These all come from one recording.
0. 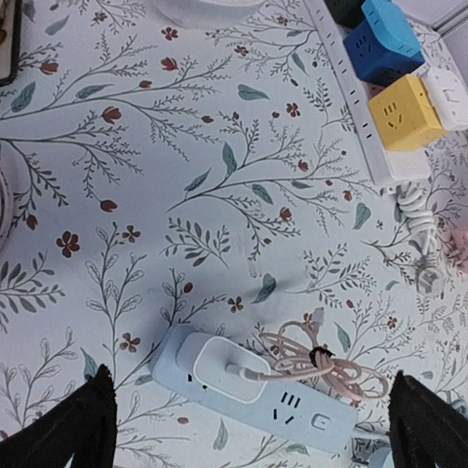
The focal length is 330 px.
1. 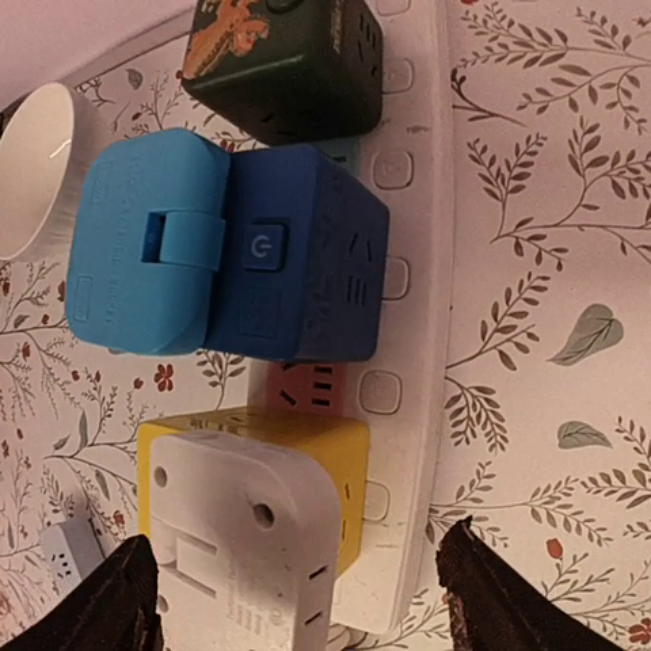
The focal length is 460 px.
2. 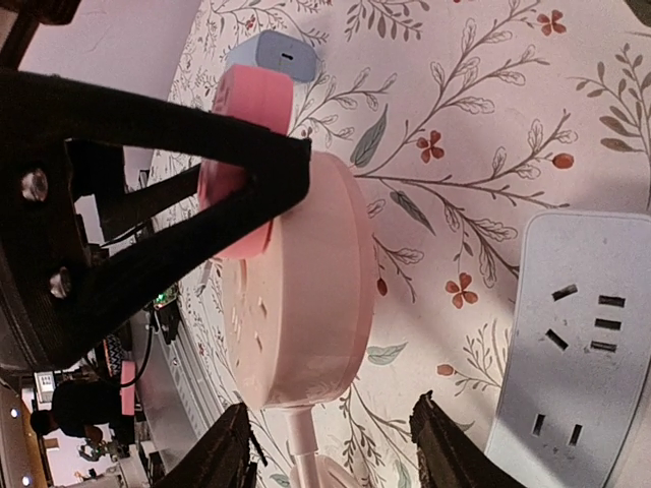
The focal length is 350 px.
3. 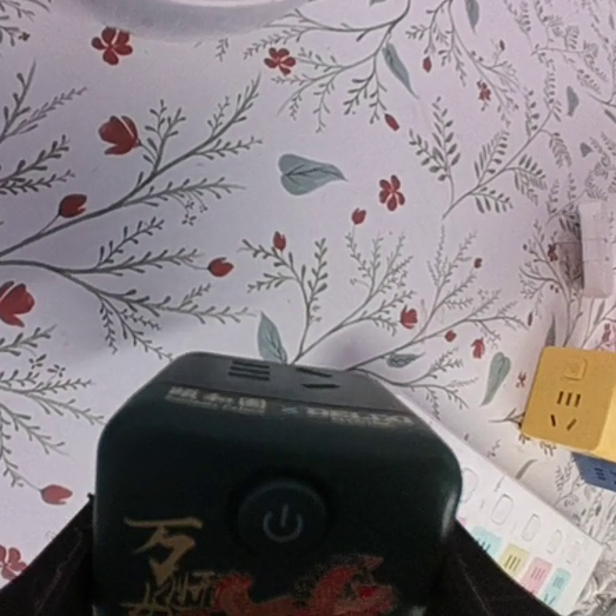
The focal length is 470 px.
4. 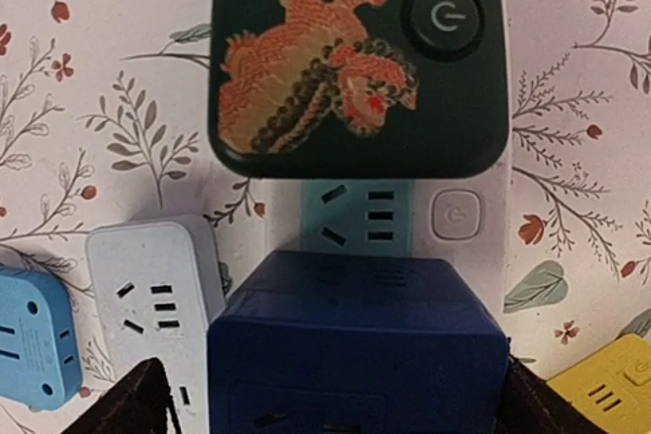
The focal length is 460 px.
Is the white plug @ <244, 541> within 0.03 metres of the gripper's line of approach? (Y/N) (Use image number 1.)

Y.

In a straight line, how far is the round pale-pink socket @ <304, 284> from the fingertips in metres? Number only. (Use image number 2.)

0.041

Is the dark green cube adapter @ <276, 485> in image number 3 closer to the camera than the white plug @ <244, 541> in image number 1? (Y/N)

Y.

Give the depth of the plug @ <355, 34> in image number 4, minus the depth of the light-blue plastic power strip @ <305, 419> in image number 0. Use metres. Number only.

-0.141

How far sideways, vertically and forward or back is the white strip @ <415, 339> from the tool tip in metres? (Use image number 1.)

0.042 to the right, then 0.014 up, then 0.080 forward

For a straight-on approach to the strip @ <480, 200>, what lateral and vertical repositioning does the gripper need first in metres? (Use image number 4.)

0.051 to the right, then 0.012 up

